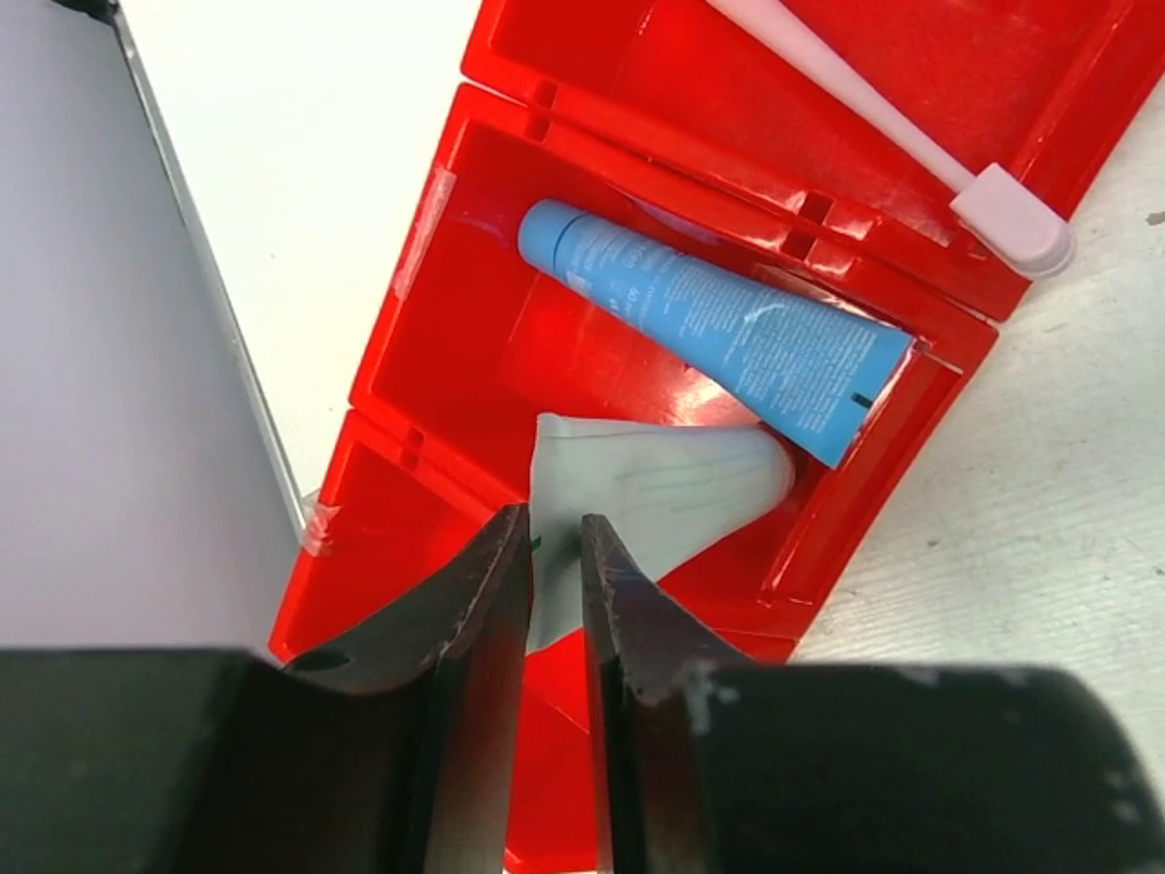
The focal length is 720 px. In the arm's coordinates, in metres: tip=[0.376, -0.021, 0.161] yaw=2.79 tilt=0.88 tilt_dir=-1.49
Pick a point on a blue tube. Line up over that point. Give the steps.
Blue tube: pixel (803, 363)
Going straight down, the gripper lands at: (554, 527)
Gap right in the image ≈ 0.030 m
Gap up in the image ≈ 0.034 m
Image right, in the arm's axes = (cos(yaw), sin(yaw)) = (cos(2.79), sin(2.79)) = (-0.939, 0.344)
Image up, in the arm's axes = (-sin(yaw), cos(yaw)) = (-0.344, -0.939)
Move = gap right × image right + gap up × image up = 0.030 × (-0.939, 0.344) + 0.034 × (-0.344, -0.939) = (-0.040, -0.022) m
New position = tip + move = (0.376, -0.021) + (-0.040, -0.022) = (0.336, -0.043) m
Length of the move = √((-0.040)² + (-0.022)²) = 0.046 m
Lined up to begin with (within 0.02 m)? 0.046 ≥ 0.02, so no
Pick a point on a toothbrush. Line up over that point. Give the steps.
Toothbrush: pixel (1016, 226)
Going straight down, the gripper lands at: (554, 527)
Gap right in the image ≈ 0.084 m
Gap up in the image ≈ 0.067 m
Image right, in the arm's axes = (cos(yaw), sin(yaw)) = (cos(2.79), sin(2.79)) = (-0.939, 0.344)
Image up, in the arm's axes = (-sin(yaw), cos(yaw)) = (-0.344, -0.939)
Move = gap right × image right + gap up × image up = 0.084 × (-0.939, 0.344) + 0.067 × (-0.344, -0.939) = (-0.102, -0.034) m
New position = tip + move = (0.376, -0.021) + (-0.102, -0.034) = (0.274, -0.055) m
Length of the move = √((-0.102)² + (-0.034)²) = 0.108 m
Lined up to begin with (within 0.02 m)? 0.108 ≥ 0.02, so no
